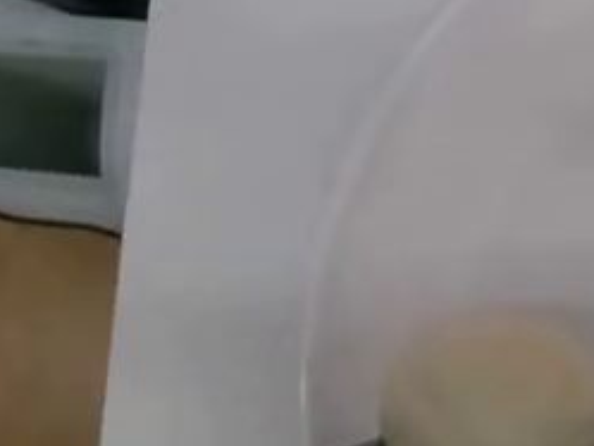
Depth comparison of the baozi at (495, 416) and point (137, 70): the farther is point (137, 70).
Seen from the camera, point (170, 187) lies at a depth of 271 mm.
Relative to the camera, point (287, 44) is deeper than point (580, 332) by 39 mm.
Comparing point (48, 89) and point (590, 103), the more distant object is point (48, 89).
